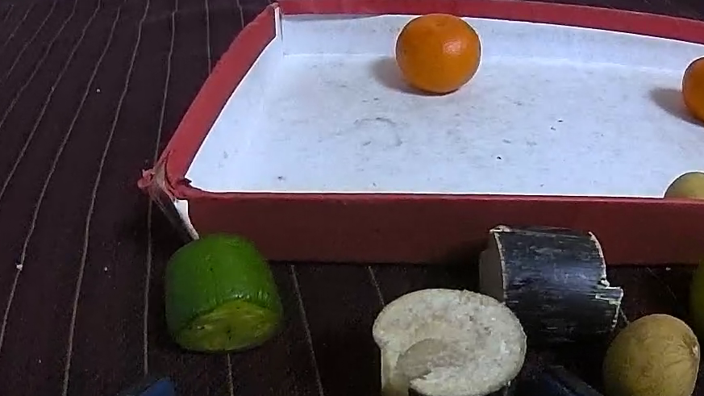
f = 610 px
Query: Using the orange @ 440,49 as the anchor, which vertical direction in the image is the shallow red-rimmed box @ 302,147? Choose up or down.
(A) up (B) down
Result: B
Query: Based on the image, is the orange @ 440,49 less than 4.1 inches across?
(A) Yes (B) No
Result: A
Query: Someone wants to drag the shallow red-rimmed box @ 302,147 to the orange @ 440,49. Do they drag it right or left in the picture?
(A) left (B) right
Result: B
